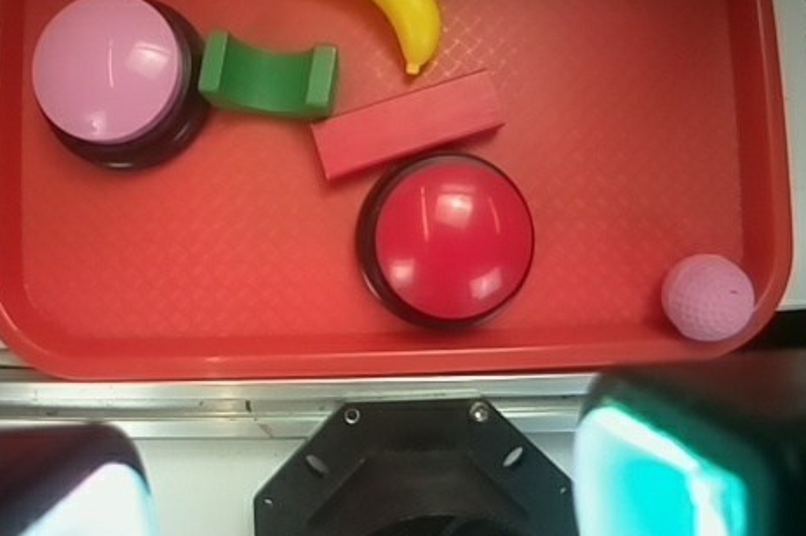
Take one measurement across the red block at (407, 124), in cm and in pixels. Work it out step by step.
True span ≈ 2.8 cm
Endpoints: (399, 96), (416, 151)
Apparent span = √((416 - 399)² + (151 - 96)²) = 58 px
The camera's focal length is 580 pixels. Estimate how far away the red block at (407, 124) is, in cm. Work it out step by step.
Depth = focal length × true span / apparent span = 580 × 2.8 / 58 = 28.0 cm
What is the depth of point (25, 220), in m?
0.287
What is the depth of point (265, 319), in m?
0.285
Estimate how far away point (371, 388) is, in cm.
28.1
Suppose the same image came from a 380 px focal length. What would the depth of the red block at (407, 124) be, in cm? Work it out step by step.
Depth = focal length × true span / apparent span = 380 × 2.8 / 58 = 18.3 cm
